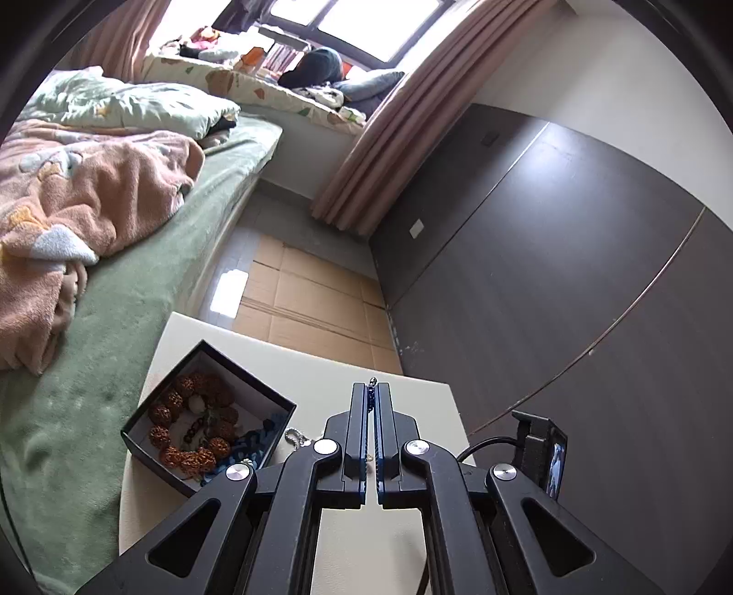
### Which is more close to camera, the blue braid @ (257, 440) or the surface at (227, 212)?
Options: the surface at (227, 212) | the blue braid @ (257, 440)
the blue braid @ (257, 440)

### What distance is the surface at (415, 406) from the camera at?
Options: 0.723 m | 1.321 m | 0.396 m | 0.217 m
0.396 m

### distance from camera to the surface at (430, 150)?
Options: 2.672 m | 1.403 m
1.403 m

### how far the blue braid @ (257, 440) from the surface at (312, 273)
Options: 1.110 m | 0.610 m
1.110 m

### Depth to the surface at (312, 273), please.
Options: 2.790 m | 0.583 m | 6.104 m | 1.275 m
1.275 m

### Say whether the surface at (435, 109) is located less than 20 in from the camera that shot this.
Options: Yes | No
No

